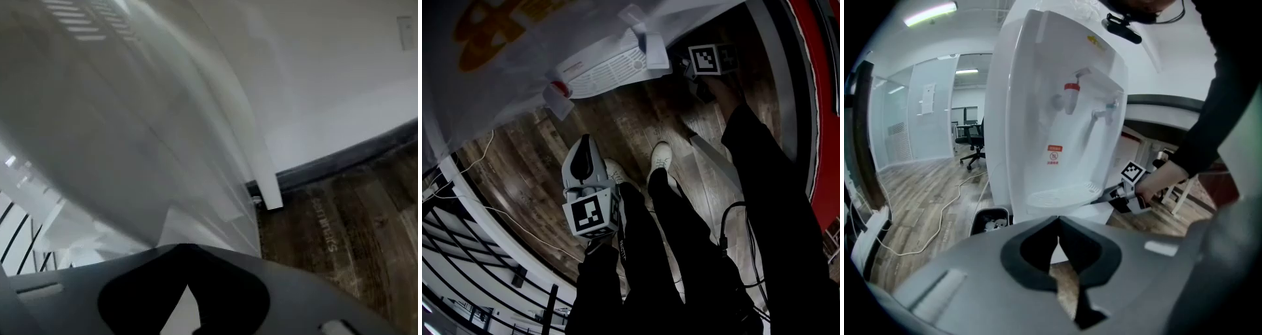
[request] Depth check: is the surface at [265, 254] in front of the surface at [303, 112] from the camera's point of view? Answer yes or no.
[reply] No.
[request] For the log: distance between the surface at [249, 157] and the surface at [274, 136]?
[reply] 9.9 cm.
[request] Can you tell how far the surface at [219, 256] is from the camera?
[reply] 8.3 cm.
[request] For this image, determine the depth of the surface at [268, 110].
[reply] 30.7 cm.
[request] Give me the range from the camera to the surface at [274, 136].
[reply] 34.9 cm.
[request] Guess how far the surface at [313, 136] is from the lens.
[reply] 33.9 cm.
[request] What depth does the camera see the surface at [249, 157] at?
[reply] 31.6 cm.
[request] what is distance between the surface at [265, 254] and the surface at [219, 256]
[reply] 38.7 cm.
